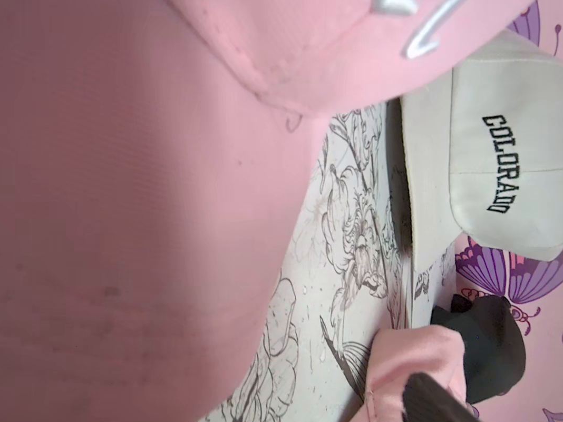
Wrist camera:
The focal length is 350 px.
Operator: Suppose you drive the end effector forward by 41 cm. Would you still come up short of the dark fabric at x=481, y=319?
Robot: No
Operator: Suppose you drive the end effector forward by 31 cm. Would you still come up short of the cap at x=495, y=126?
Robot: No
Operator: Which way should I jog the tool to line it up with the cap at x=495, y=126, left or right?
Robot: Right
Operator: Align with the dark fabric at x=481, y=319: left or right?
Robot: Right
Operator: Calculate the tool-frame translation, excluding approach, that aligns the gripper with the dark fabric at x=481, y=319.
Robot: Right: 26.4 cm, down: 21.9 cm
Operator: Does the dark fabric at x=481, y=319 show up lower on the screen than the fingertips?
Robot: No
